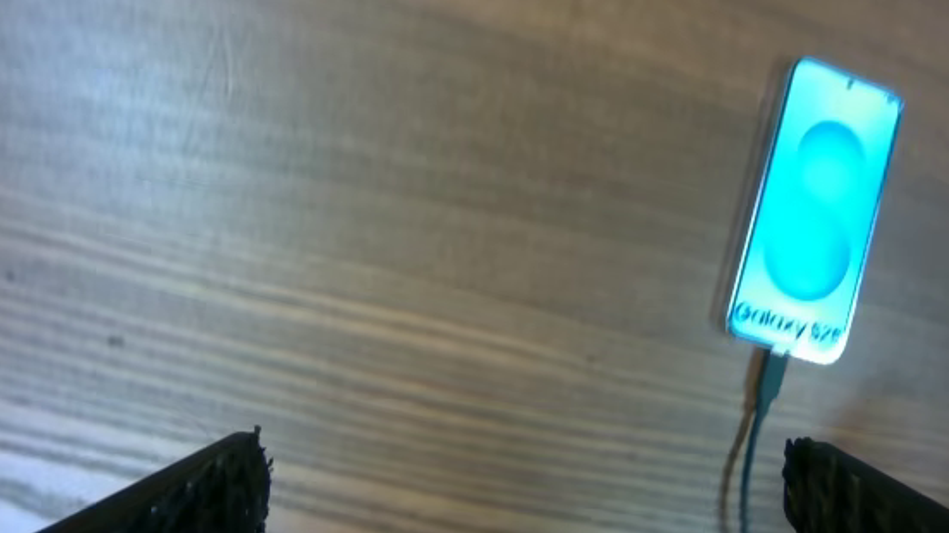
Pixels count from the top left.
In the real world, the longest dimension of the phone is about 0.150 m.
The phone is at a depth of 0.285 m.
